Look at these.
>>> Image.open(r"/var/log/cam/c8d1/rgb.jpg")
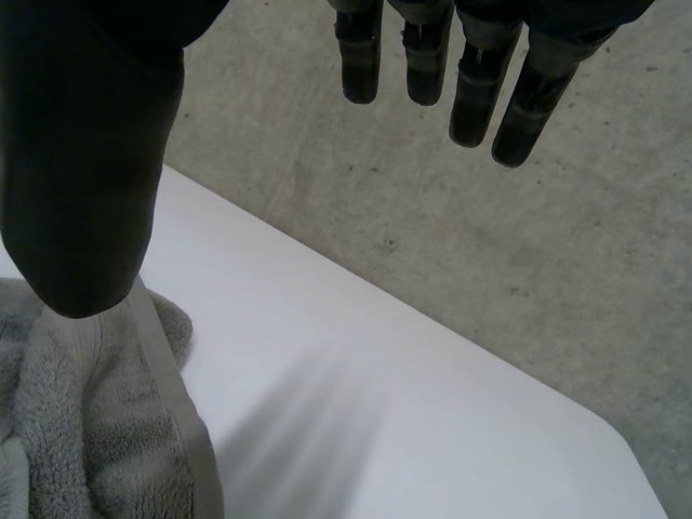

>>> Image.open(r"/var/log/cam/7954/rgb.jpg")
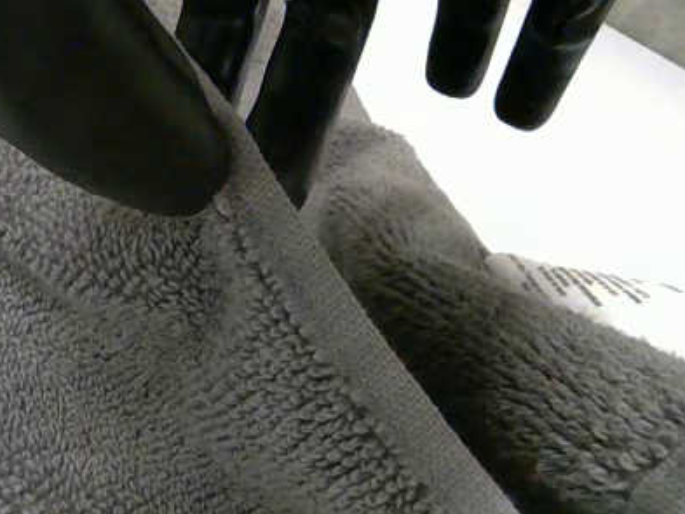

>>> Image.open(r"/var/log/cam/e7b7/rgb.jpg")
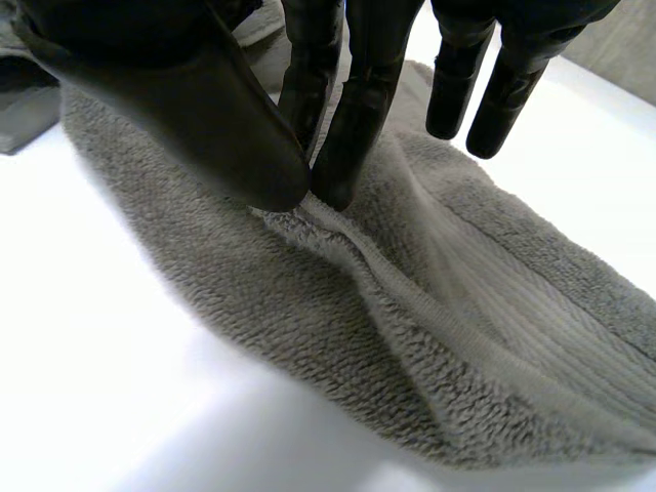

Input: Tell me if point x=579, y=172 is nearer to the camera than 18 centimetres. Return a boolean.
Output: false
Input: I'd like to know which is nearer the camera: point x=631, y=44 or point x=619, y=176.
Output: point x=619, y=176
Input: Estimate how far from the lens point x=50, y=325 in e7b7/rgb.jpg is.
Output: 22.9 centimetres
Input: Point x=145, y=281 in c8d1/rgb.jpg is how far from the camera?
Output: 47.9 centimetres
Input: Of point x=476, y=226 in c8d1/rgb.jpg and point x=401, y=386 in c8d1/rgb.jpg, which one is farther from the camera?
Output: point x=476, y=226 in c8d1/rgb.jpg
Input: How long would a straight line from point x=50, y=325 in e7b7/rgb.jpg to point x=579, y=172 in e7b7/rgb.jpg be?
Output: 49.5 centimetres
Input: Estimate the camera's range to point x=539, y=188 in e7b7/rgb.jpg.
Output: 41.1 centimetres
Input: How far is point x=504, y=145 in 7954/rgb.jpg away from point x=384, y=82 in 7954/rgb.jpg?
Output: 9.3 centimetres
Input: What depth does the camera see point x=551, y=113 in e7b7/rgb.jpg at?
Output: 50.2 centimetres
